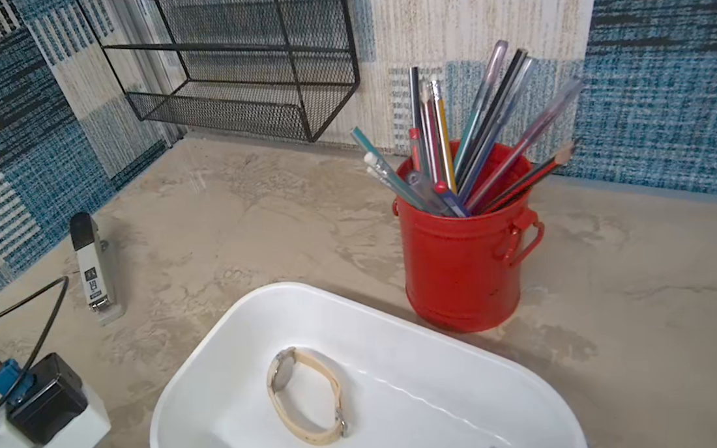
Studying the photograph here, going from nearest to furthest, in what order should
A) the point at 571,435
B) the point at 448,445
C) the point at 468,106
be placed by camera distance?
the point at 571,435 → the point at 448,445 → the point at 468,106

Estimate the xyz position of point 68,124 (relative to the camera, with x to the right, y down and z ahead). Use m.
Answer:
(-0.471, -0.152, 0.637)

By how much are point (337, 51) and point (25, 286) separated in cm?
50.4

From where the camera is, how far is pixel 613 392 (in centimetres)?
34.6

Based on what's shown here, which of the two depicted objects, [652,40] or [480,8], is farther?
[480,8]

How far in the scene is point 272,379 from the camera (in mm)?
360

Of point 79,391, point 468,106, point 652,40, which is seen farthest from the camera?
point 468,106

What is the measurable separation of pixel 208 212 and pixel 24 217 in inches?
12.32

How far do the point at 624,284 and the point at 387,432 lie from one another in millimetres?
228

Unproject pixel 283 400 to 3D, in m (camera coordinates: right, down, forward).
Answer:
(-0.064, 0.137, 0.357)

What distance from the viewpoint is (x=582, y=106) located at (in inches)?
20.04

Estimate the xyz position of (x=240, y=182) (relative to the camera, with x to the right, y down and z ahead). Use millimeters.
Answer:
(-175, -56, 621)

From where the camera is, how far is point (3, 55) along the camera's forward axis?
53.7 cm

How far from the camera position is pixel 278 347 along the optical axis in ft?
1.287

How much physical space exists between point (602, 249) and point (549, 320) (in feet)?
0.309

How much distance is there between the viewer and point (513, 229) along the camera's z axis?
332 mm

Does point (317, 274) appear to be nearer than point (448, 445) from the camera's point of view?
No

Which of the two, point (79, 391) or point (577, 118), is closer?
point (79, 391)

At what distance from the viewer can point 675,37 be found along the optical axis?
0.447 metres

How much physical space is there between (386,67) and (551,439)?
1.393 feet

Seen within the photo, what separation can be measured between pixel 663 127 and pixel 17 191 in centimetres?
80.3

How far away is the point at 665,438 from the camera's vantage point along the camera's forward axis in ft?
1.056

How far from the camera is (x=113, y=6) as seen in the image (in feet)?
2.197
